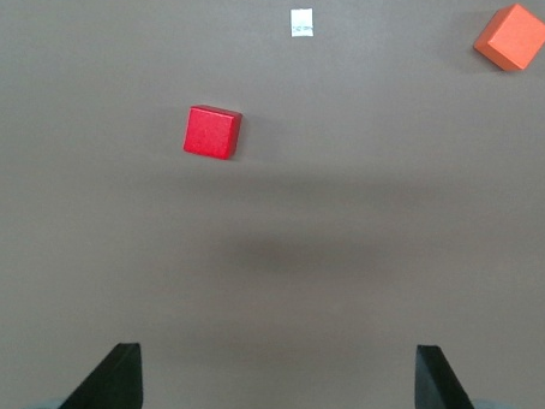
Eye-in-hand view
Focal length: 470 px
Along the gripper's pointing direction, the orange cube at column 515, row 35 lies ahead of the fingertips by 13.0 inches.
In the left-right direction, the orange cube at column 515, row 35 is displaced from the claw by 8.7 inches right.
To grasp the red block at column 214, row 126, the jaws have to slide left.
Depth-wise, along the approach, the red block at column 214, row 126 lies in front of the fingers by 13.7 inches.
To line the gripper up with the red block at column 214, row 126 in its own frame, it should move 3.7 inches left and 3.5 inches up.
